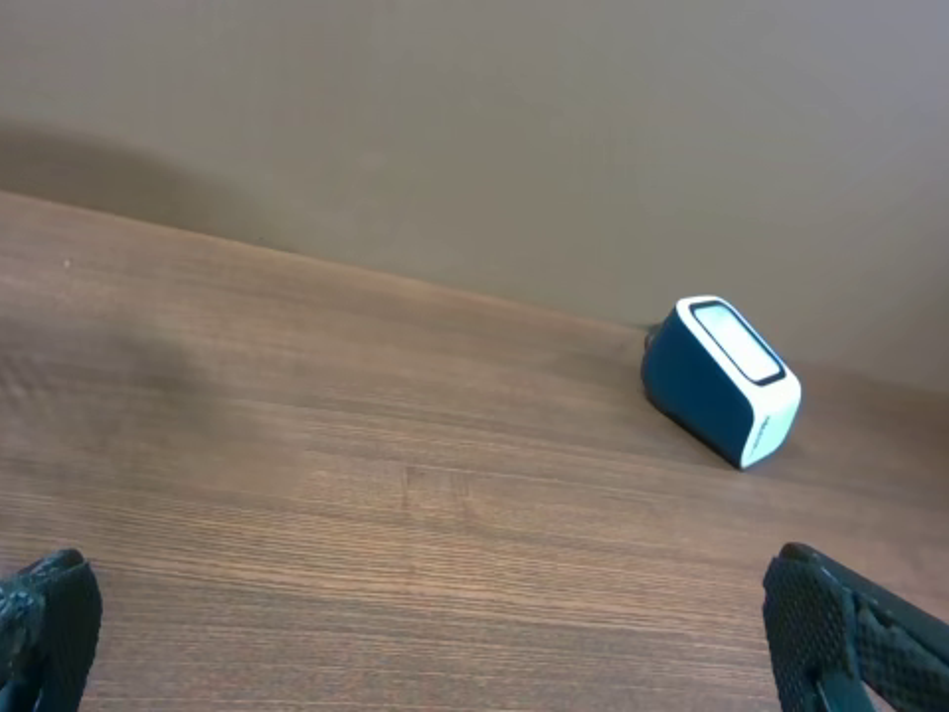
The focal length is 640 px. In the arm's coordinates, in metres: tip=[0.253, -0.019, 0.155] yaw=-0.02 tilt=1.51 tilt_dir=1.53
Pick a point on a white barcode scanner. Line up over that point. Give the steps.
White barcode scanner: pixel (718, 382)
Where the gripper would land: below the picture
Offset right in the picture: about 0.255 m
Offset up in the picture: about 0.345 m
Picture right, in the arm's axes = (cos(yaw), sin(yaw)) = (cos(-0.02), sin(-0.02)) = (1.000, -0.020)
Picture up, in the arm's axes = (-sin(yaw), cos(yaw)) = (0.020, 1.000)
Move = offset right * picture right + offset up * picture up = 0.255 * (1.000, -0.020) + 0.345 * (0.020, 1.000) = (0.262, 0.340) m
Goal = tip + move = (0.253, -0.019) + (0.262, 0.340) = (0.515, 0.321) m
Distance to move = sqrt(0.262^2 + 0.340^2) = 0.429 m
Already lined up (within 0.02 m)? 0.429 >= 0.02, so no
